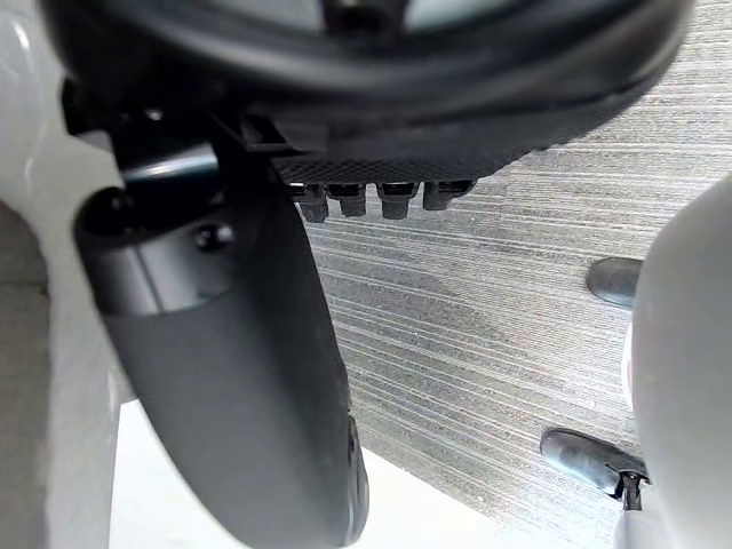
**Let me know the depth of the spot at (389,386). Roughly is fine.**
75cm.

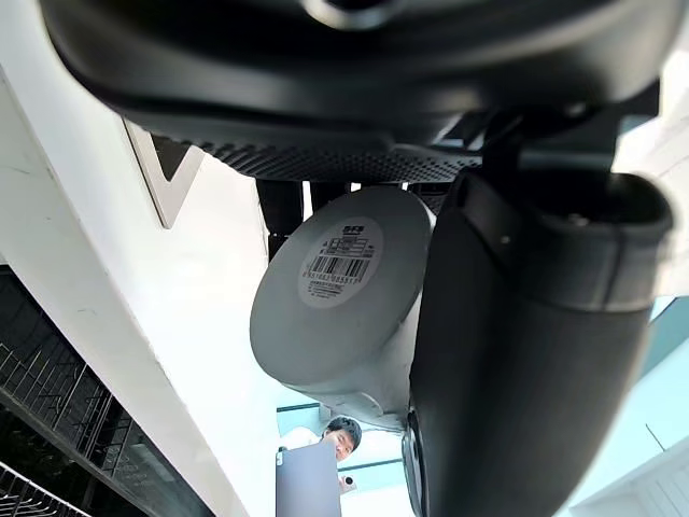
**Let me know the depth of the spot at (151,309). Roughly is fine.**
20cm.

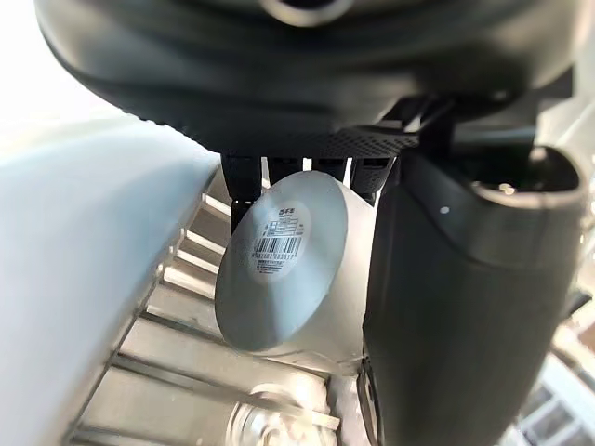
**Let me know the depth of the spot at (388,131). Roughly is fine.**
6cm.

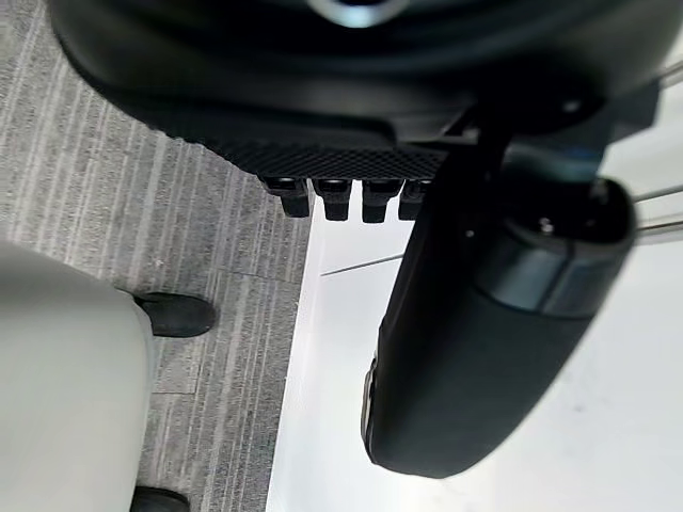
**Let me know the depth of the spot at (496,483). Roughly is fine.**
18cm.

